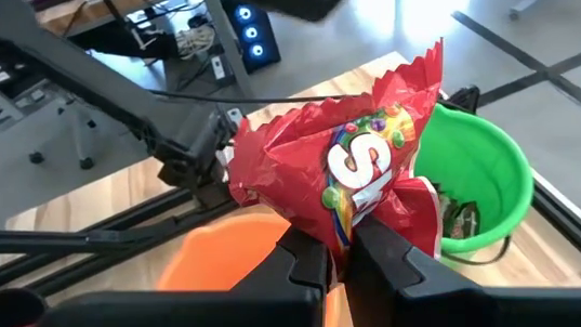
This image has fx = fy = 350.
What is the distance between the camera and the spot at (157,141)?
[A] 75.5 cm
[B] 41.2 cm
[B]
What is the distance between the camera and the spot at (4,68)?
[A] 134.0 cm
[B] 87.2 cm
[A]
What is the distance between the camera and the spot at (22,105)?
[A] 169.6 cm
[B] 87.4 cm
[A]
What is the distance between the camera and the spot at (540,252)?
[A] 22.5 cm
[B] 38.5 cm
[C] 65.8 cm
[B]
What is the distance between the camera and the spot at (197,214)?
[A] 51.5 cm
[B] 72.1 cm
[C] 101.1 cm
[A]
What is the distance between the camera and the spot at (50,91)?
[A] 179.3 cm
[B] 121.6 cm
[A]
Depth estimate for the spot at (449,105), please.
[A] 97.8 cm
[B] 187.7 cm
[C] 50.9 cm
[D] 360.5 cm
[C]
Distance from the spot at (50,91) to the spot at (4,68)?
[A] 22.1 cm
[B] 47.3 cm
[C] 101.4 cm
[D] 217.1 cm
[B]
